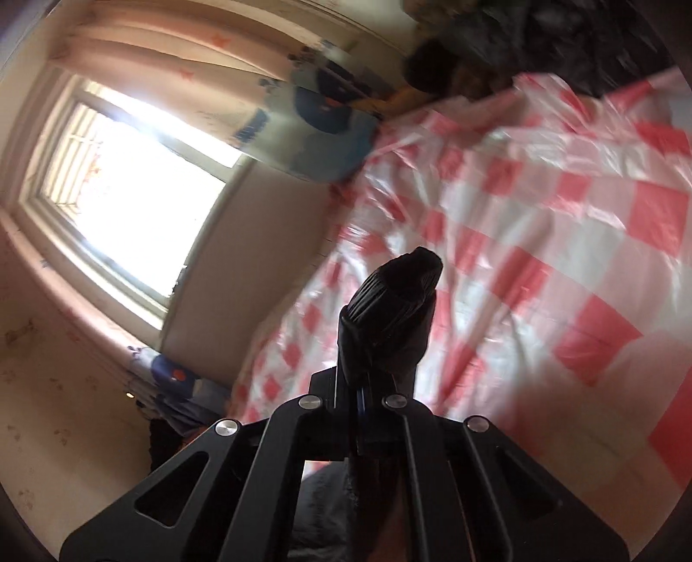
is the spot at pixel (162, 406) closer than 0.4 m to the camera no
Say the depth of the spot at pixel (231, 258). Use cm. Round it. 87 cm
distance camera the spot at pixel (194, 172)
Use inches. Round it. 37 in
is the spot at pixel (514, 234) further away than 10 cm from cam yes
